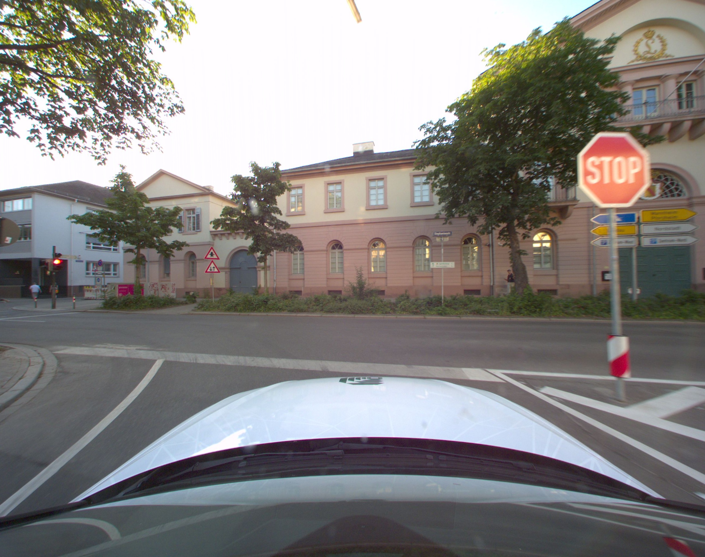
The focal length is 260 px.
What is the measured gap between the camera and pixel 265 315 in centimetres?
1208

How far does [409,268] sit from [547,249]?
27.1 feet

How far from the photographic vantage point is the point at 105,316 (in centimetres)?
1222

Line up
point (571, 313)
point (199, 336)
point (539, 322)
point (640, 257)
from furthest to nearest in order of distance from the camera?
point (640, 257) > point (571, 313) > point (539, 322) > point (199, 336)

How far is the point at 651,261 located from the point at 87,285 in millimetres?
43271

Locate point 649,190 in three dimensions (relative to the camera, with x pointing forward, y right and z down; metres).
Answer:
(14.89, 16.47, -4.80)

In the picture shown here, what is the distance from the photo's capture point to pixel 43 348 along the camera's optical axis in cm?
602

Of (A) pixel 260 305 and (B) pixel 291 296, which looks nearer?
(A) pixel 260 305

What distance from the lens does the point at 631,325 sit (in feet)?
26.1

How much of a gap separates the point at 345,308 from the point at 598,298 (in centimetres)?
1141

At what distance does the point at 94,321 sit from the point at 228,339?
8.20m

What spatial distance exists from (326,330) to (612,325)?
8628mm

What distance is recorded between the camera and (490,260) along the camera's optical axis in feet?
54.8

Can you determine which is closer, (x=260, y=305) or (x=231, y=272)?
(x=260, y=305)

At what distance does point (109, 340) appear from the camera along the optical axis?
264 inches

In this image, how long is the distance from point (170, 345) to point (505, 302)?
38.3 ft

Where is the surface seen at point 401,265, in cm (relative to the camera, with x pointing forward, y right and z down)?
(1797, 302, -77)

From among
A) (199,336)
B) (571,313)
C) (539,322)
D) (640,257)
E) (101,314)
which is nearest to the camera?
(199,336)

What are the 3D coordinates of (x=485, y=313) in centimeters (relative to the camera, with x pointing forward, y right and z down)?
(1079, 522, 149)

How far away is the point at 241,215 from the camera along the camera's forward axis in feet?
45.4

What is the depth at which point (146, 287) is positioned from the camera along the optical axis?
19.1 m

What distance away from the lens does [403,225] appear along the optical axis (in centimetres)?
1794

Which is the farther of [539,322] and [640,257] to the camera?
[640,257]
